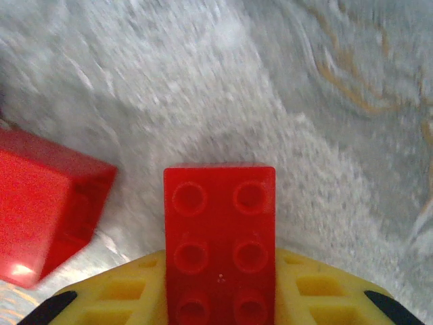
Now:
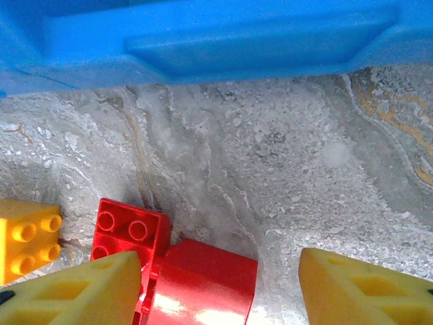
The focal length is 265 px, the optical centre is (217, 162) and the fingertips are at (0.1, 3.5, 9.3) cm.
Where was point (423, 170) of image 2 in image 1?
[325, 66]
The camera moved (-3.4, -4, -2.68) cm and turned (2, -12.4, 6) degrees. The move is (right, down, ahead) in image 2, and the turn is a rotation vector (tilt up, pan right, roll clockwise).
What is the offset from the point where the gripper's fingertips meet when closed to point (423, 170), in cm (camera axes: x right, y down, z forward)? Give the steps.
Same point in image 1: (325, 66)
Lens distortion: small
With the camera's turn undone = (325, 66) rotated by (-2, 12.4, -6) degrees = (385, 51)
Disparity in y = 51 − 170 = -119 px
Pixels from centre = 51 − 162 = -111 px
Depth = (focal length × move down − pixels from centre × move ahead) / disparity = (265 × (-4) − (-111) × (-2.68)) / (-119) = (-1060 − 297.48) / (-119) = -1357.48 / (-119) = 11.4 cm
Right of the camera = (x − centre x) × depth / focal length = (423 − 217) × 11.4 / 265 = 8.9 cm
Down from the camera = (y − centre y) × depth / focal length = (170 − 162) × 11.4 / 265 = 0.3 cm
Offset = (right, down, depth) − fingertips = (8.9, 0.3, 11.4) − (0.1, 3.5, 9.3) = (8.8, -3.2, 2.1) cm
Would the fingertips close on that exact spot? no
